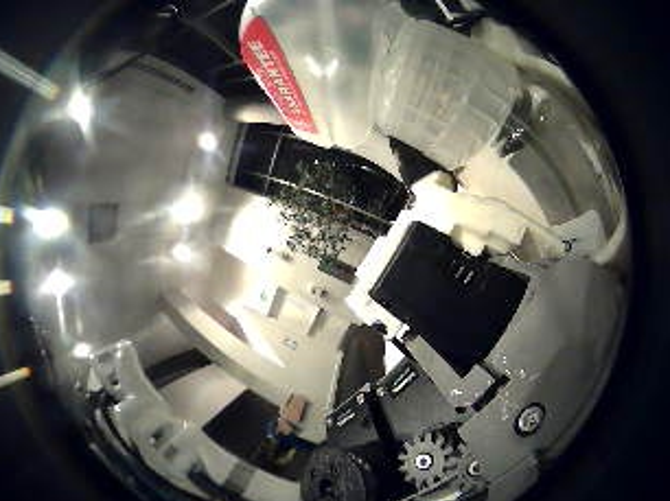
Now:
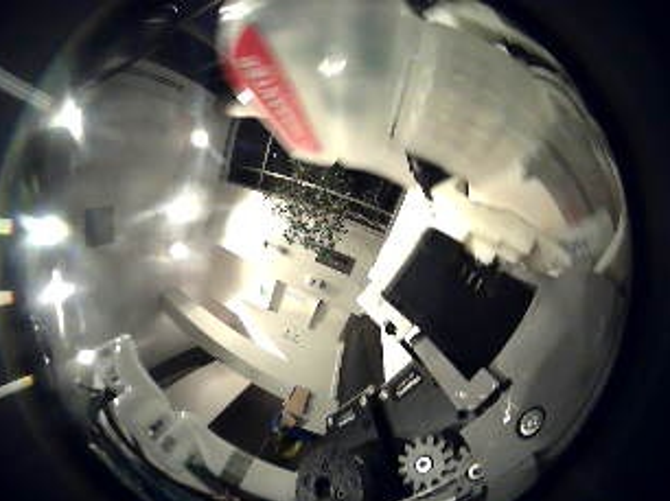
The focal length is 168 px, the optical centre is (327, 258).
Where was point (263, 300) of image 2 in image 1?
[264, 306]
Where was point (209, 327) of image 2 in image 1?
[208, 330]
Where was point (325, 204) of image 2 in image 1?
[329, 213]
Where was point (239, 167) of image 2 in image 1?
[246, 172]
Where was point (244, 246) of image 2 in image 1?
[246, 251]
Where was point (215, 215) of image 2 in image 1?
[219, 218]
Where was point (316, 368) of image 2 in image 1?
[314, 376]
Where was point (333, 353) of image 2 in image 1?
[332, 362]
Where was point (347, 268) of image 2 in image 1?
[348, 276]
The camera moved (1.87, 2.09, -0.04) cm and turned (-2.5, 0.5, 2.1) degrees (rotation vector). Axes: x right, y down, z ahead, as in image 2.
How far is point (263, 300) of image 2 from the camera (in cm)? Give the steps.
Same point in image 1: (264, 306)
Lens distortion: small
Corrected for the turn = (264, 306) rotated by (2.5, -0.5, -2.1) degrees = (265, 301)
Parallax in x = 265 - 263 = 2 px, too small to triangulate
Depth by eye ≈ 385.8 cm
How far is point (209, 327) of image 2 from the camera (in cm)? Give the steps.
Same point in image 1: (208, 330)
Lens distortion: too large to triangulate
Depth by eye ≈ 296.5 cm
